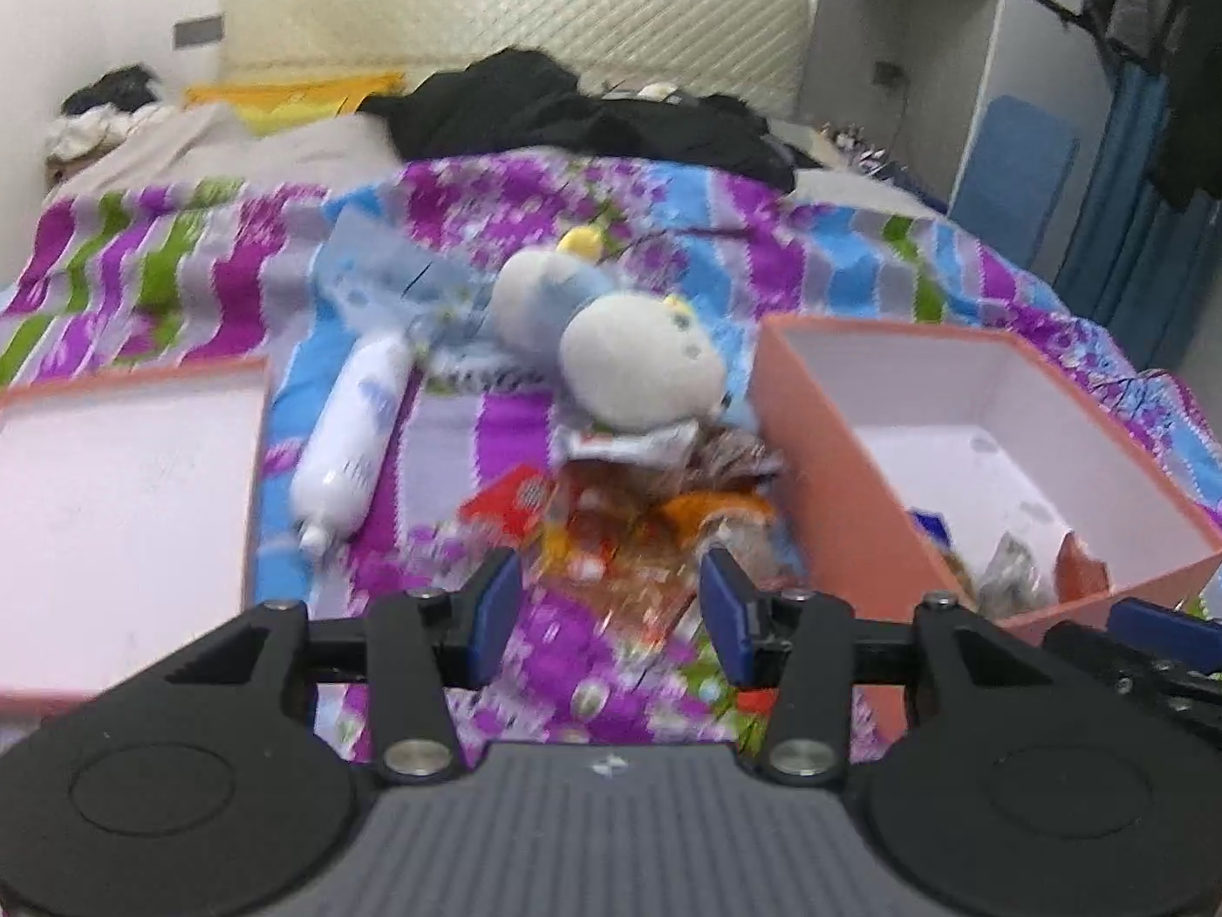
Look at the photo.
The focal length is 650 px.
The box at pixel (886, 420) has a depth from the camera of 62 centimeters.
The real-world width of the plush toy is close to 10 centimeters.
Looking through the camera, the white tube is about 41 centimeters away.
